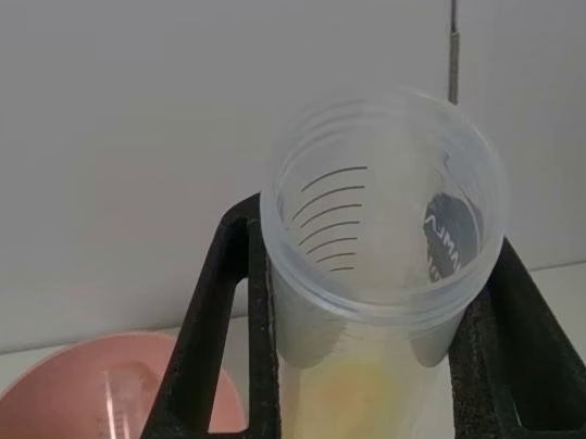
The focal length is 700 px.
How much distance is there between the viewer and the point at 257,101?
0.393 metres

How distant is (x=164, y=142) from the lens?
0.405 meters

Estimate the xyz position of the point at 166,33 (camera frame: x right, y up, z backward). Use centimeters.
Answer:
(-6.4, 9.5, -36.2)

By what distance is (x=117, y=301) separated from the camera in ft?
1.603

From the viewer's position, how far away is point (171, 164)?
41.6 centimetres

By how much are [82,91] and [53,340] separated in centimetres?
21.3

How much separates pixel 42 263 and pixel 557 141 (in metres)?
0.336

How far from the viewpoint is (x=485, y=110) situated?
0.410 meters

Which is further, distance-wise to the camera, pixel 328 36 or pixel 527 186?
pixel 527 186

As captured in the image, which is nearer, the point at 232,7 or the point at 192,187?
the point at 232,7

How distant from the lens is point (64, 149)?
0.402 m

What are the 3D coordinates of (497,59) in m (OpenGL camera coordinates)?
(0.113, 0.088, -0.388)

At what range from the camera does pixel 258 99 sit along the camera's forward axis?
39.2cm

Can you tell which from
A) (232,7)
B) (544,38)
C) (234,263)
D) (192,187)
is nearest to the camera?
(234,263)

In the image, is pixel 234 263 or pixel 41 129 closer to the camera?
pixel 234 263

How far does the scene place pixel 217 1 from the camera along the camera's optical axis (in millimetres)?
353

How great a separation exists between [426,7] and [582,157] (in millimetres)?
153

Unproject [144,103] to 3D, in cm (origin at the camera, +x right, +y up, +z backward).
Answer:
(-8.2, 6.3, -38.8)

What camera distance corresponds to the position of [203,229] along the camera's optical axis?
1.485ft

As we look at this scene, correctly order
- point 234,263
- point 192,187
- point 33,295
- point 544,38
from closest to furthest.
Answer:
point 234,263, point 544,38, point 192,187, point 33,295

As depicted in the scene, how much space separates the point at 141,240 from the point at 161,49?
5.38 inches

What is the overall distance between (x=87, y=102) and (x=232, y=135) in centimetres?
8.1

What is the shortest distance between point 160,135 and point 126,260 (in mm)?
103
